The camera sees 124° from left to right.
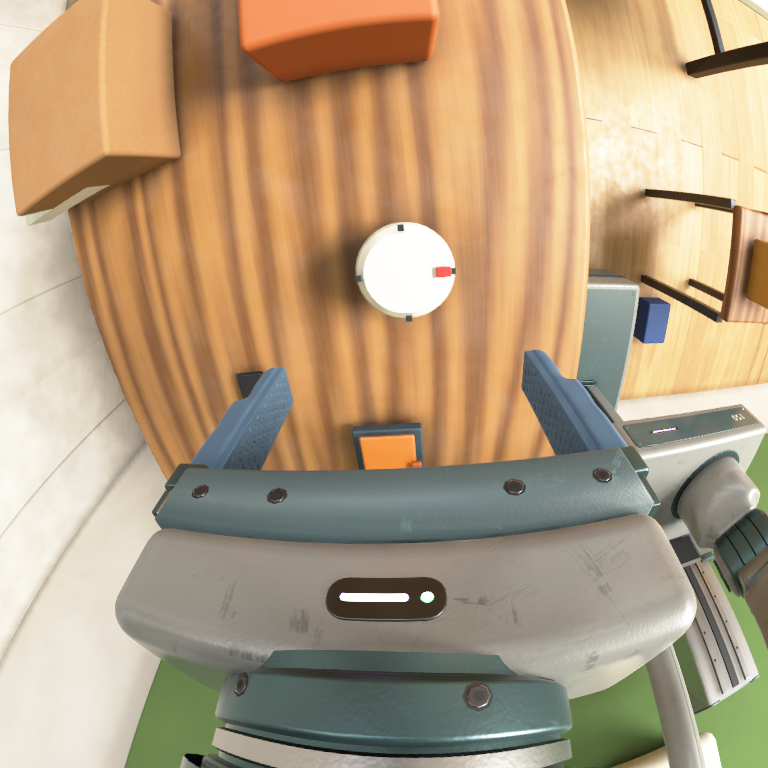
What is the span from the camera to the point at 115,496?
44.68 inches

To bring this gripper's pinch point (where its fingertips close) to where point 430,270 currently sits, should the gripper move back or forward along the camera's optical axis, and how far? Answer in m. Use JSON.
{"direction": "forward", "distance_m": 0.147}

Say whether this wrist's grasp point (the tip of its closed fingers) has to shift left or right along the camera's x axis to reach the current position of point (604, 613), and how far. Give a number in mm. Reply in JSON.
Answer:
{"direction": "right", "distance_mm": 24}

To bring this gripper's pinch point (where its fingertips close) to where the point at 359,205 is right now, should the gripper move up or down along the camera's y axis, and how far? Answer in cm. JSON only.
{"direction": "up", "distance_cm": 18.3}

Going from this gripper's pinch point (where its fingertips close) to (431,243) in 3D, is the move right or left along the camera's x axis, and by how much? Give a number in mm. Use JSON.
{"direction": "right", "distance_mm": 33}

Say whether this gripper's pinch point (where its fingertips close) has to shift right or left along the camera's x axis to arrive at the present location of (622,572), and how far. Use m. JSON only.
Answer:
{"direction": "right", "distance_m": 0.030}

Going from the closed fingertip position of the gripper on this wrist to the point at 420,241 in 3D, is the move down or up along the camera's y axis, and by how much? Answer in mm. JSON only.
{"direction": "up", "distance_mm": 123}

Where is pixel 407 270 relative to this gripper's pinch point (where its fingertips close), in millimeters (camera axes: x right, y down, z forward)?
(12, -100, 148)

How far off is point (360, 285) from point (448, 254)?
87 mm

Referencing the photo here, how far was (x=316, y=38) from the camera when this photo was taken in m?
0.182

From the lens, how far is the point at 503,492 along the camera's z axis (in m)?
0.067

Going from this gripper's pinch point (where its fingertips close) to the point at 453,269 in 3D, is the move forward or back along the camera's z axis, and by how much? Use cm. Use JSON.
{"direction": "forward", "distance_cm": 14.2}

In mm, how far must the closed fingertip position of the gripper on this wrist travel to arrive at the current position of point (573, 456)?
99

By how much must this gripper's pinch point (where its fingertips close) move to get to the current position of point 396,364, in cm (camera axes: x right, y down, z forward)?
(0.6, -2.0, 26.4)

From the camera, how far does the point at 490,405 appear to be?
17.67 inches

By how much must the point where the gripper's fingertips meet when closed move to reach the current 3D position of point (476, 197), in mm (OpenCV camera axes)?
(87, -191, 163)

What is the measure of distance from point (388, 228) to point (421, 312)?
0.086 m

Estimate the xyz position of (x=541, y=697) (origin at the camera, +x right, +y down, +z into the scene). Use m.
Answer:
(0.021, 0.042, 0.031)

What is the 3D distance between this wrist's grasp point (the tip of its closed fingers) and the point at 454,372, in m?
0.276

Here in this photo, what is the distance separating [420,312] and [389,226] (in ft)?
0.284
